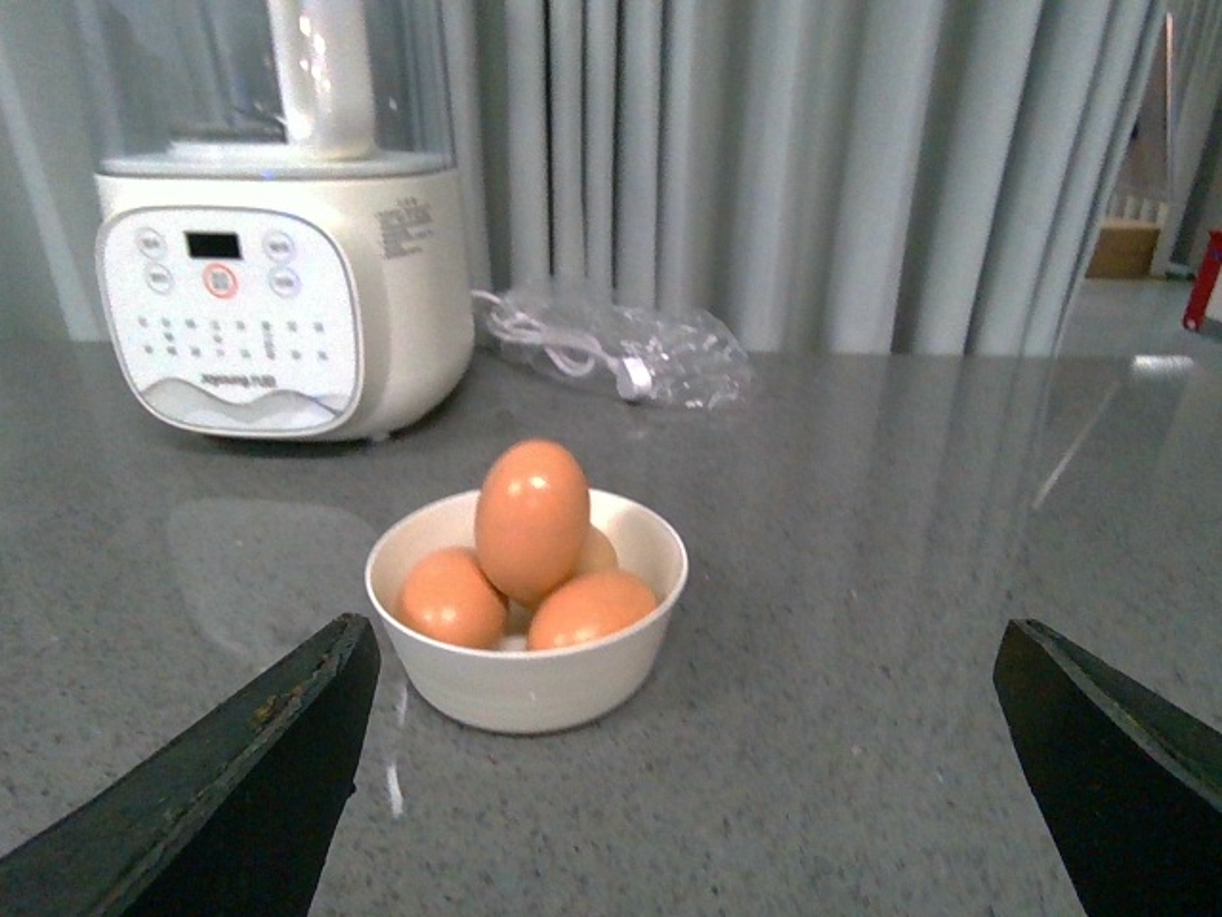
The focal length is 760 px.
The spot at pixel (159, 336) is 8.3 cm above the table.
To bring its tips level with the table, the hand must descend 13.6 cm.
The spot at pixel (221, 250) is 13.3 cm above the table.
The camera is 19.8 cm above the table.
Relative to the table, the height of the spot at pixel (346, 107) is 20.5 cm.
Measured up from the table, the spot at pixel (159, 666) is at 0.0 cm.
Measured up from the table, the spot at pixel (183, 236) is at 14.0 cm.
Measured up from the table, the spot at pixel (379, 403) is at 3.9 cm.
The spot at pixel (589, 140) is 18.5 cm above the table.
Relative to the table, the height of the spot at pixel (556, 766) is 0.0 cm.
